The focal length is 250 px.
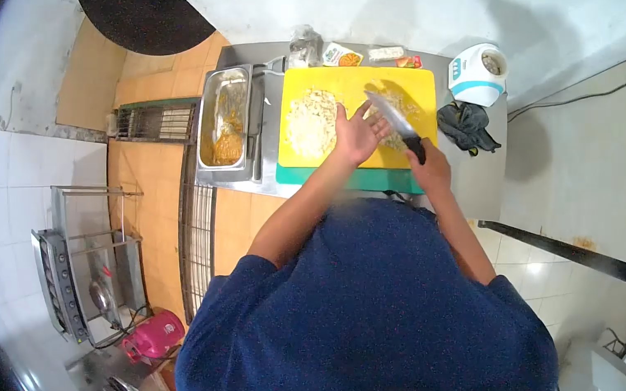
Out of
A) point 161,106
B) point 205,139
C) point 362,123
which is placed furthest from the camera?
point 161,106

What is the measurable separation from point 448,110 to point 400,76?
0.558 feet

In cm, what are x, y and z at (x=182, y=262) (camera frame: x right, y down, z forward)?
(-104.7, 52.6, 177.0)

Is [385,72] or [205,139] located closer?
[385,72]

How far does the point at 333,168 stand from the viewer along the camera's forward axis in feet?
1.560

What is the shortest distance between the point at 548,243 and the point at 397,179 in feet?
2.183

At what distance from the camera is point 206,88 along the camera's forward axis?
714mm

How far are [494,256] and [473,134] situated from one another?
1.211m

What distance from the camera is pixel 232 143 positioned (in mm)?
751

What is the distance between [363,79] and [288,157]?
1.018 ft

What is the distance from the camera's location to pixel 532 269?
134.0 centimetres

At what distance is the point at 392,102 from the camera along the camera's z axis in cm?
62.8

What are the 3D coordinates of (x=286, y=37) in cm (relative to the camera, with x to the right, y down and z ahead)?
(-9.3, -46.1, 64.0)

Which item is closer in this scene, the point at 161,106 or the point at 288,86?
the point at 288,86

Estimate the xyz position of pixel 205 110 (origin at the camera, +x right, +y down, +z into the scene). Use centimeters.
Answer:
(-35.0, -26.3, 72.8)

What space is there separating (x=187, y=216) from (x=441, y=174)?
1.733 metres

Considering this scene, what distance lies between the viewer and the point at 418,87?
624mm

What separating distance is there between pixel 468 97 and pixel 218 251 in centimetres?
170.2

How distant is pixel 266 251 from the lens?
0.426 metres

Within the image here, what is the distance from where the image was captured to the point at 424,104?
24.56 inches

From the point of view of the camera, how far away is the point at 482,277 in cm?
38.8

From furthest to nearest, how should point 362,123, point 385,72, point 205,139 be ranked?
point 205,139 → point 385,72 → point 362,123
